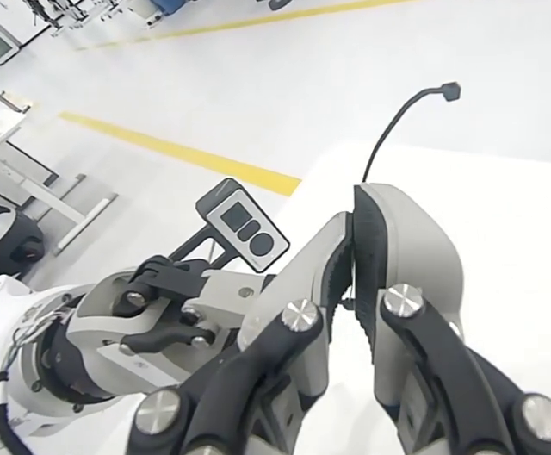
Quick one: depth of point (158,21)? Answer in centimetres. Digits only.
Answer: 511.1
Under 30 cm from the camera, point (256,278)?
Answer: Yes.
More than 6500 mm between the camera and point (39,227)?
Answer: No.
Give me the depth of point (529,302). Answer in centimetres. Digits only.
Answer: 29.4
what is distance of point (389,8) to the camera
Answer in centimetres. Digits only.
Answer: 223.7
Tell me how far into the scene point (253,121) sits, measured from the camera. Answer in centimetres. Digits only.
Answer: 227.7
